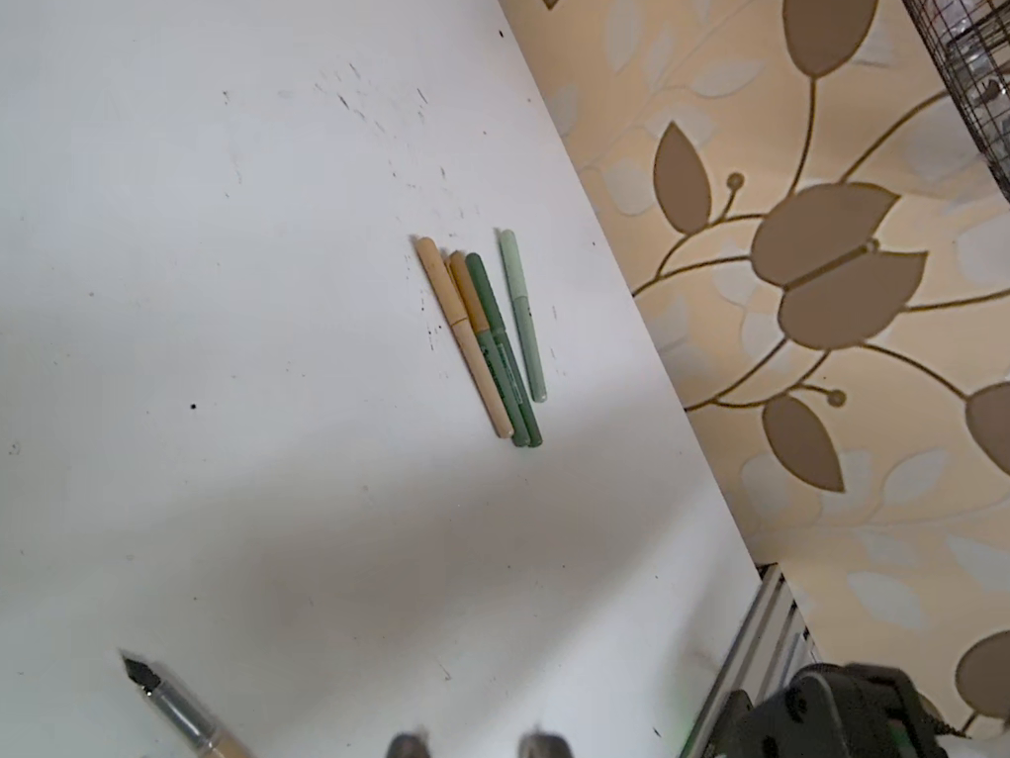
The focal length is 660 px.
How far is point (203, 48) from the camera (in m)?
0.38
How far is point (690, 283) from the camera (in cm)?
73.5
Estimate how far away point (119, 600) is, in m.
0.25
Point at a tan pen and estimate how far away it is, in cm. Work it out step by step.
Location: (426, 247)
Edges: (422, 238), (510, 437)
Size in the image = √((510 − 422)² + (437 − 238)²) = 218 px
Real size ≈ 14.0 cm
Distance from the camera = focal length × real size ÷ size in the image = 660 × 14.0 ÷ 218 = 42.4 cm
